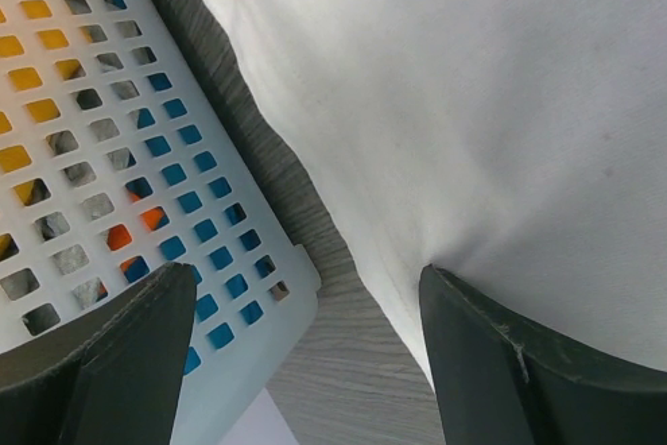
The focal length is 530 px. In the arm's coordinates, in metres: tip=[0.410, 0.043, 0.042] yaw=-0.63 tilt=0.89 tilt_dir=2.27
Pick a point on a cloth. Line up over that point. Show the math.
Cloth: pixel (499, 70)
Spot straight below the gripper: (372, 234)
Offset right in the picture ≈ 0.029 m
Offset up in the picture ≈ 0.064 m
Picture right, in the arm's axes = (cos(yaw), sin(yaw)) = (cos(-0.63), sin(-0.63)) = (0.808, -0.589)
Picture up, in the arm's axes = (-sin(yaw), cos(yaw)) = (0.589, 0.808)
Move = offset right × picture right + offset up × picture up = 0.029 × (0.808, -0.589) + 0.064 × (0.589, 0.808) = (0.061, 0.035) m
Target = tip + move = (0.410, 0.043) + (0.061, 0.035) = (0.471, 0.078) m
Distance to move = √(0.061² + 0.035²) = 0.070 m
Lined up before the move (within 0.02 m)? 0.070 ≥ 0.02, so no
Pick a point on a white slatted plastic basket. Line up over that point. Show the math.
White slatted plastic basket: pixel (28, 41)
Spot straight below the gripper: (372, 234)
Offset right in the picture ≈ -0.090 m
Offset up in the picture ≈ 0.048 m
Picture right, in the arm's axes = (cos(yaw), sin(yaw)) = (cos(-0.63), sin(-0.63)) = (0.808, -0.589)
Picture up, in the arm's axes = (-sin(yaw), cos(yaw)) = (0.589, 0.808)
Move = offset right × picture right + offset up × picture up = -0.090 × (0.808, -0.589) + 0.048 × (0.589, 0.808) = (-0.044, 0.092) m
Target = tip + move = (0.410, 0.043) + (-0.044, 0.092) = (0.366, 0.135) m
Distance to move = √((-0.044)² + 0.092²) = 0.102 m
Lined up before the move (within 0.02 m)? 0.102 ≥ 0.02, so no
